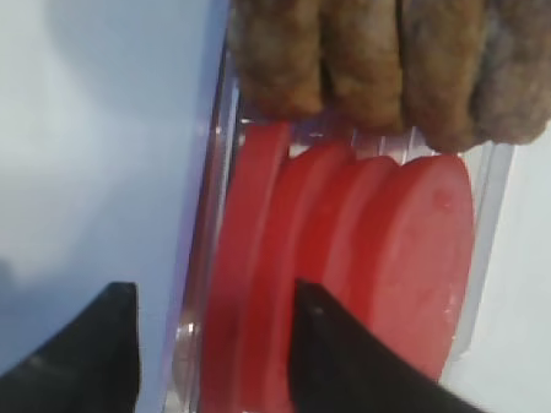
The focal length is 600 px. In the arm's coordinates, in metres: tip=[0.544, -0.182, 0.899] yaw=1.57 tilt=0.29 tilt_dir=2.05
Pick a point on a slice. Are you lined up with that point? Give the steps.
Slice: pixel (266, 147)
Going straight down, the gripper lands at: (195, 326)
Gap right in the image ≈ 0.017 m
Gap up in the image ≈ 0.041 m
Image right, in the arm's axes = (cos(yaw), sin(yaw)) = (cos(1.57), sin(1.57)) = (0.001, 1.000)
Image up, in the arm's axes = (-sin(yaw), cos(yaw)) = (-1.000, 0.001)
Move = gap right * image right + gap up * image up = 0.017 * (0.001, 1.000) + 0.041 * (-1.000, 0.001) = (-0.041, 0.017) m
Goal = tip + move = (0.544, -0.182) + (-0.041, 0.017) = (0.503, -0.165) m
Distance to move = sqrt((-0.041)^2 + 0.017^2) = 0.044 m
Lined up (within 0.02 m)? 0.044 >= 0.02, so no
